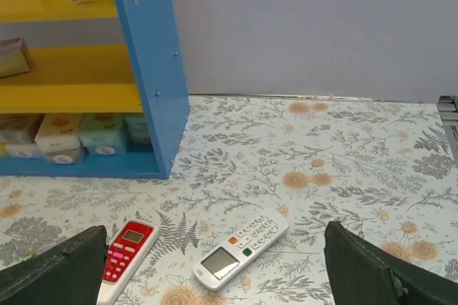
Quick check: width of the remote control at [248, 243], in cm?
Approx. 4.7 centimeters
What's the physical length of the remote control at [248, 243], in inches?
Approx. 5.6 inches
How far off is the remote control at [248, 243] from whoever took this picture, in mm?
Approx. 503 millimeters
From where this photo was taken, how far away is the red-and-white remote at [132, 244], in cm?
Approx. 52.4 centimeters
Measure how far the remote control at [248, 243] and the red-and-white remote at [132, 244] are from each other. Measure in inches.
Approx. 6.2 inches
